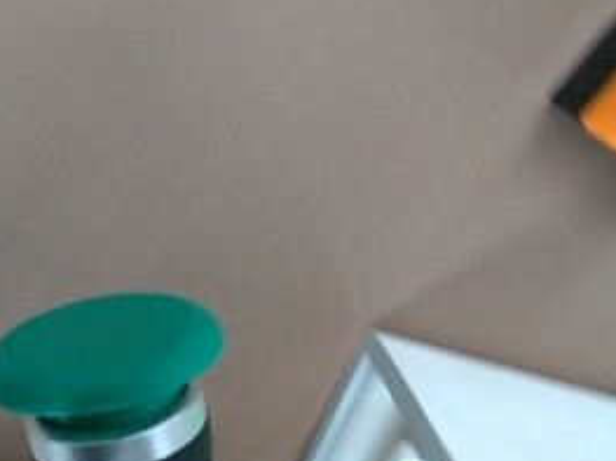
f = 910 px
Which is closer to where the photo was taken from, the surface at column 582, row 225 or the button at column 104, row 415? the button at column 104, row 415
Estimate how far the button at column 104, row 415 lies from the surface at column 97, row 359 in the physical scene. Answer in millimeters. 10 mm
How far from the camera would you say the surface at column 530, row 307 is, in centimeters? 48.5 cm
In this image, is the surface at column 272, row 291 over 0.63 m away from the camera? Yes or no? no
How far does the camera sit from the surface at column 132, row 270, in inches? 16.8 in
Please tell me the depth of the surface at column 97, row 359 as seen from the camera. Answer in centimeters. 14.2 cm
